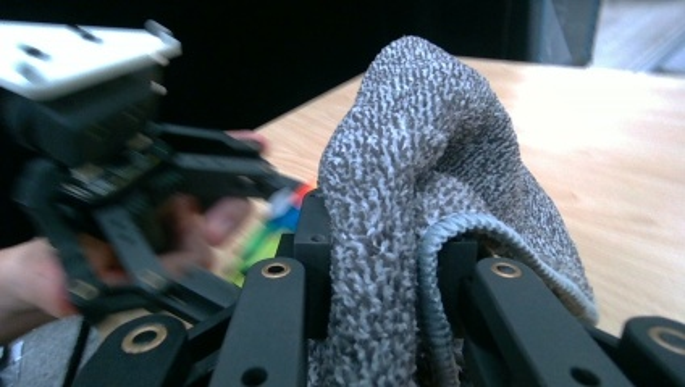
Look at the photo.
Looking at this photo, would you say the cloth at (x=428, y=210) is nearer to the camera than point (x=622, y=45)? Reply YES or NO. YES
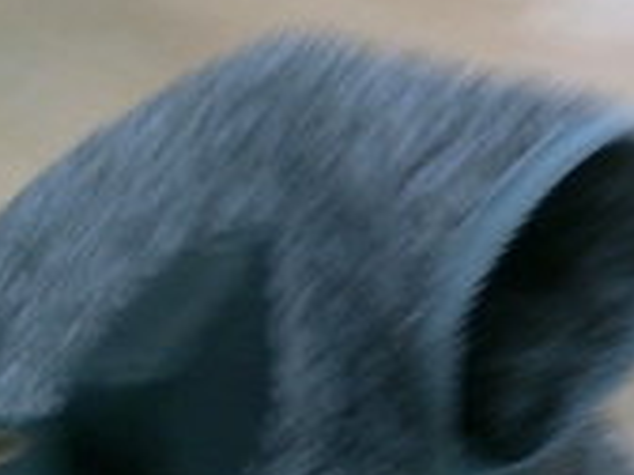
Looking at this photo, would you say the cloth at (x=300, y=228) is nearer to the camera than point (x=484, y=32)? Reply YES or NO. YES
